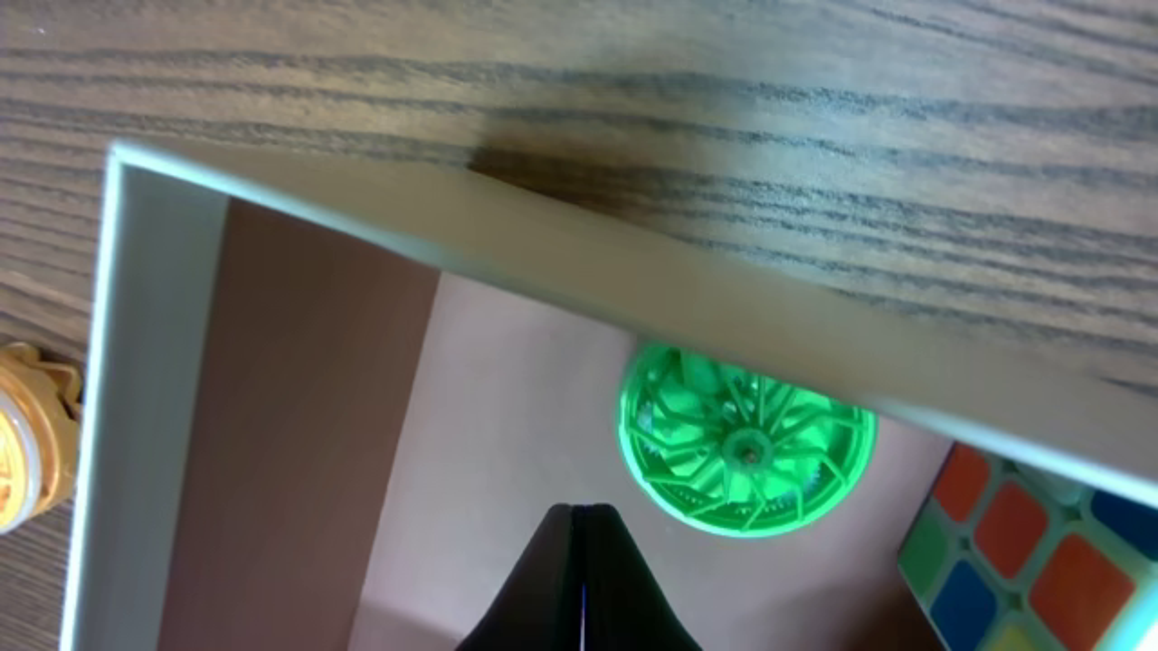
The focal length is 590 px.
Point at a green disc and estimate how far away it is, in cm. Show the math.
Pixel: (742, 443)
Edge pixels: (619, 415), (849, 490)
Span in pixels = √((849 − 619)² + (490 − 415)²) = 242 px
Actual span ≈ 4.9 cm
Distance = focal length × actual span ÷ span in pixels = 590 × 4.9 ÷ 242 = 11.9 cm
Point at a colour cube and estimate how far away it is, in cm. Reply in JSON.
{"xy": [1014, 552], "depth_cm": 10.7}
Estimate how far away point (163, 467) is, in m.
0.071
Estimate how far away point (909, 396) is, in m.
0.049
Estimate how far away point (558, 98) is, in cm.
13.5
